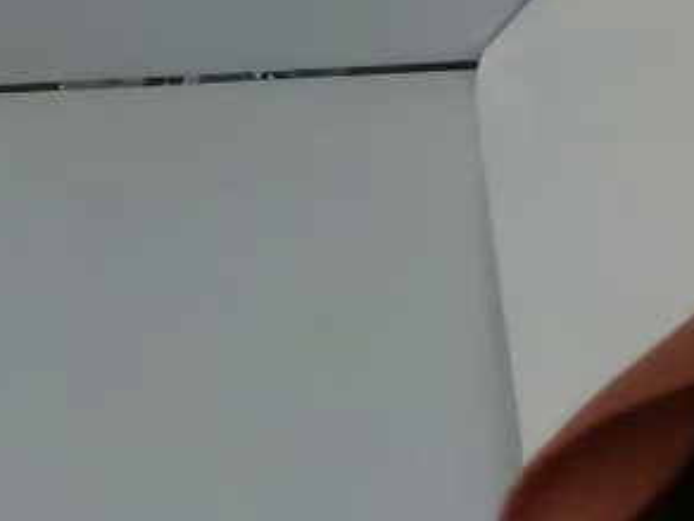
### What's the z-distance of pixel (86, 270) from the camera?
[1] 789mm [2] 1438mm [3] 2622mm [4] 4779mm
1

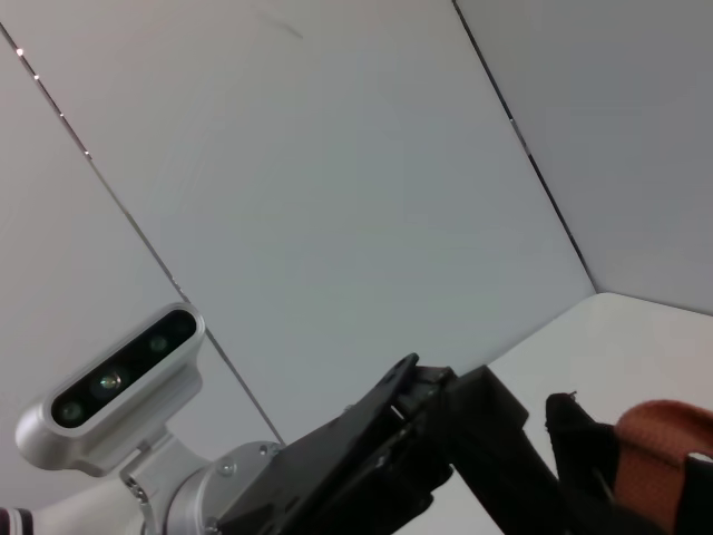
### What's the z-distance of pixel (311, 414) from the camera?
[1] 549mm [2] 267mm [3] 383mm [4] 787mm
4

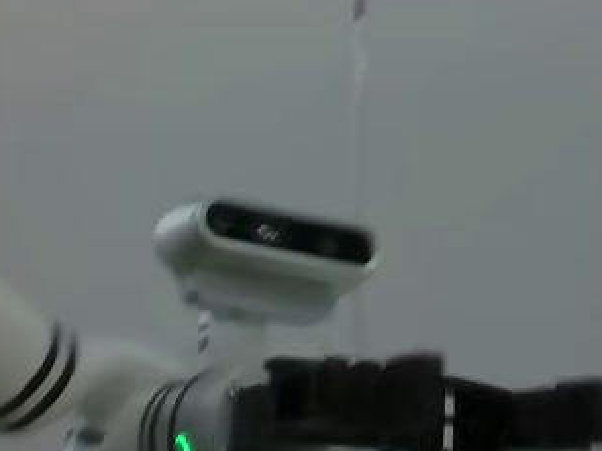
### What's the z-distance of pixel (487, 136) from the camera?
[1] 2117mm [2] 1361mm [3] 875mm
3

